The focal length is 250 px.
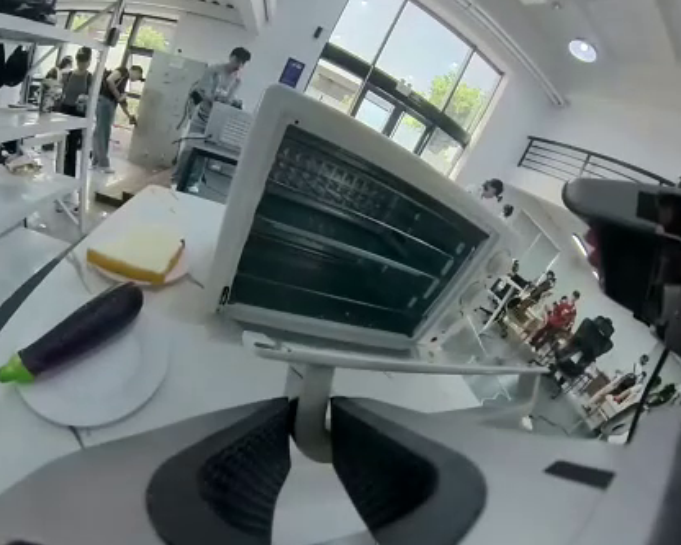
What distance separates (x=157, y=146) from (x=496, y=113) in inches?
259.85

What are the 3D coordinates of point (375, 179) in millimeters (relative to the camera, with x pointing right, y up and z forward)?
(39, 99, 255)

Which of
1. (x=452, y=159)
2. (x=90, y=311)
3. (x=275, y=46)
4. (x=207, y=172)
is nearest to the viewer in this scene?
(x=90, y=311)

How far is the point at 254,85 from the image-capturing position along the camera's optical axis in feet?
11.048

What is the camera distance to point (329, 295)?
34.7 cm

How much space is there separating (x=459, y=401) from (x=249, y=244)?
0.398 m

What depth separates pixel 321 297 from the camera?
34.2cm

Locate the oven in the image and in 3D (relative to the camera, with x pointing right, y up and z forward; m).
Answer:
(351, 236), at (0.014, 0.045, 0.305)

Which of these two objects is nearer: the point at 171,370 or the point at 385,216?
the point at 171,370

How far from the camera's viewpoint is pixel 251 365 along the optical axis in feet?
0.847

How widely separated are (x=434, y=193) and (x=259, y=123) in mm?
201

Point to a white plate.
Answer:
[95,401]

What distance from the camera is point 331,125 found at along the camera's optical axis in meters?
0.197

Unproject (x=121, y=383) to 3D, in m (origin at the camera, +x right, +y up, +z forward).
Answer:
(-0.190, -0.101, 0.157)

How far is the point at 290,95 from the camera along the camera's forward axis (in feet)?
0.562

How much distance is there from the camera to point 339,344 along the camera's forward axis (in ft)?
1.167

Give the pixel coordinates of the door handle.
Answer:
(442, 365)

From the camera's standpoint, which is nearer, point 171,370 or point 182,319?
point 171,370

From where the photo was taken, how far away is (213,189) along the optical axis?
2459 mm

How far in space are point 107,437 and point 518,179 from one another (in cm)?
662.1
